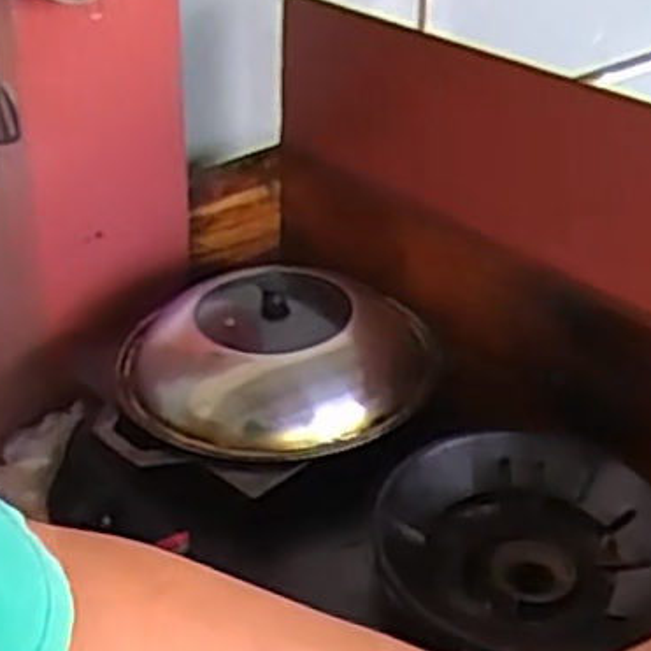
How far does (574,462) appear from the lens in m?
1.02

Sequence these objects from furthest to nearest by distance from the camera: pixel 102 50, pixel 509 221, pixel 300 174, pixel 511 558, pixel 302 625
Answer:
pixel 300 174 > pixel 509 221 > pixel 102 50 > pixel 511 558 > pixel 302 625

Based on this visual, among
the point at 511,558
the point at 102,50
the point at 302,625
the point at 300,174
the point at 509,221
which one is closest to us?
the point at 302,625

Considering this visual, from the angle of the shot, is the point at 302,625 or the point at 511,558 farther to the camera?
the point at 511,558

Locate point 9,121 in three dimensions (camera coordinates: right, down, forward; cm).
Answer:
(-30.8, -19.9, 107.7)

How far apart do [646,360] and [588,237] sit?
0.544ft

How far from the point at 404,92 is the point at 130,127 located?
1.015 feet

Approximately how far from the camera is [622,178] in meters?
1.06

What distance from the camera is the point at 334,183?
4.352 feet

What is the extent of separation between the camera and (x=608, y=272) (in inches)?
43.65

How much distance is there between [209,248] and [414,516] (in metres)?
0.55

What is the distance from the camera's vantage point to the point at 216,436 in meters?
1.04

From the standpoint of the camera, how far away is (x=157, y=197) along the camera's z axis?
1.28 meters

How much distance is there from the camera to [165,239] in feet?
4.33

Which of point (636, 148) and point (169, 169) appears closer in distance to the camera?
point (636, 148)

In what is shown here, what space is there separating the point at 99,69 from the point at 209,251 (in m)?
0.34

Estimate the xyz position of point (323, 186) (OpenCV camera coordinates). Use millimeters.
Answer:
(-3, -166, 1338)

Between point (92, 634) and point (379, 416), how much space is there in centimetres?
61.2

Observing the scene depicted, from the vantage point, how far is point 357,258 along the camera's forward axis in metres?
1.35

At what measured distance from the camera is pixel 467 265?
118.0 cm

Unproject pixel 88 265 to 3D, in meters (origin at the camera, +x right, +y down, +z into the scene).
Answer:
(-0.272, -0.068, 1.263)

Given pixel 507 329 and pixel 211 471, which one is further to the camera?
pixel 507 329

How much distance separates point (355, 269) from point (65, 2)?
0.48m
